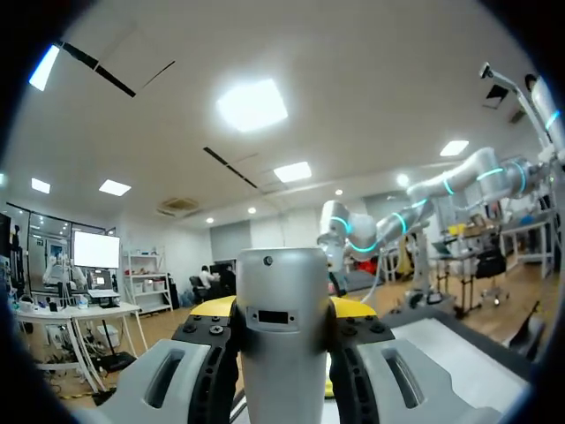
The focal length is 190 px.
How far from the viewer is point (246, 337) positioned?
7.9cm

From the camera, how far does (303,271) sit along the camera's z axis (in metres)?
0.08

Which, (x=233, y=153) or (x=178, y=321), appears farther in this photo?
(x=178, y=321)

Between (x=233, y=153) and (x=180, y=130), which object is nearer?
(x=180, y=130)

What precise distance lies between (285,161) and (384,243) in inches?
103.22

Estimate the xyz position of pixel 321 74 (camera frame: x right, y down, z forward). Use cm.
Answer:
(34.2, -140.9, 141.4)

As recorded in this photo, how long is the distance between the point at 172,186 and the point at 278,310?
3.72 m

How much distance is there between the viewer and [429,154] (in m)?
3.01

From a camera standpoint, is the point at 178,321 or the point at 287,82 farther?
the point at 178,321

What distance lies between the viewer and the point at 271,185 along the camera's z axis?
389.1cm

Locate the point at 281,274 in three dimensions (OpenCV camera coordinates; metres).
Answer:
(-0.002, 0.025, 0.080)

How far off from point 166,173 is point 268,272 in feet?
10.79

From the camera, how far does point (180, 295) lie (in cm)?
435.0

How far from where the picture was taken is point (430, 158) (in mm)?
3203

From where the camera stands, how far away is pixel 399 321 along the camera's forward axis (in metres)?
0.57

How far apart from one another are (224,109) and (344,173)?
9.385 feet

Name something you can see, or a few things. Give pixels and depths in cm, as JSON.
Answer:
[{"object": "probe", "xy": [283, 352], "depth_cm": 7.3}]

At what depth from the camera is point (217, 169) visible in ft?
9.41
